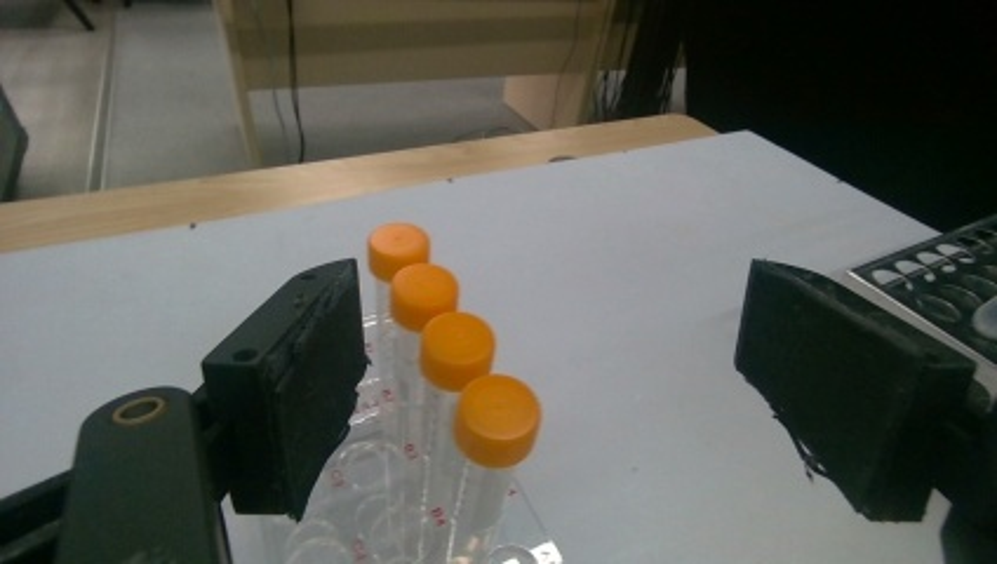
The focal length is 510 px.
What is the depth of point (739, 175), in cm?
52.0
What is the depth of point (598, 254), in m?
0.385
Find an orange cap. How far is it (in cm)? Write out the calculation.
Location: (497, 419)
Edge pixels: (497, 374), (497, 466)
Apparent size = 466 - 374 = 92 px
Real size ≈ 2.2 cm
Depth = focal length * real size / apparent size = 510 * 2.2 / 92 = 12.2 cm
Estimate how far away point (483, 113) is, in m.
2.296
